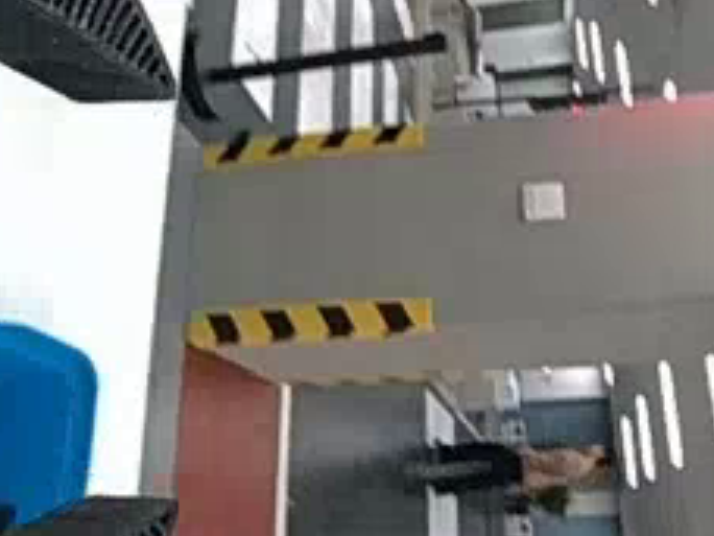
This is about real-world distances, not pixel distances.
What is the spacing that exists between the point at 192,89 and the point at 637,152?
61.05 inches

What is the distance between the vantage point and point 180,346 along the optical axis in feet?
7.588

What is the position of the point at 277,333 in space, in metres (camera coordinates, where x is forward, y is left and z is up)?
(2.229, 0.251, -0.214)

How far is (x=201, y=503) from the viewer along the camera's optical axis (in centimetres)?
252.9

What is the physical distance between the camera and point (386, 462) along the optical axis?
500.7cm

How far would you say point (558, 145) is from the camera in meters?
2.158

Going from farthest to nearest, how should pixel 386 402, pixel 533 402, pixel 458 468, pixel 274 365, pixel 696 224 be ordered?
pixel 533 402, pixel 458 468, pixel 386 402, pixel 274 365, pixel 696 224

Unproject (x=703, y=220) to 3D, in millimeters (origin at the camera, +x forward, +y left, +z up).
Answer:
(1934, -1031, 141)

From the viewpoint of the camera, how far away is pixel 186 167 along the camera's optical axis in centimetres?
245.0

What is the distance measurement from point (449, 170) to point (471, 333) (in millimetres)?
539

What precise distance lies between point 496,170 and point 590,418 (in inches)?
461.75

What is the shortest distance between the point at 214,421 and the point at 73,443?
2269 mm

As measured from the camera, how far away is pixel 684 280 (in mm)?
1884

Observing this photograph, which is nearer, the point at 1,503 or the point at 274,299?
the point at 1,503

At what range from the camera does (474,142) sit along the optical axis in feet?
7.365

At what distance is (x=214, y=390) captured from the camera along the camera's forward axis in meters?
2.640

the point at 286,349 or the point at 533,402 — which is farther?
the point at 533,402

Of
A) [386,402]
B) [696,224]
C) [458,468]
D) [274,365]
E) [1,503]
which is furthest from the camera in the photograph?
[458,468]

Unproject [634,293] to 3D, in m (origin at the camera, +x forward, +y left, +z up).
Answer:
(1.911, -0.810, -0.073)

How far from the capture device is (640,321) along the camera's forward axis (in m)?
2.078

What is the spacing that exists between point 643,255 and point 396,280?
75.2 centimetres

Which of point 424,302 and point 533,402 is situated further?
point 533,402

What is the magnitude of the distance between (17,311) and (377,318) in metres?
1.625
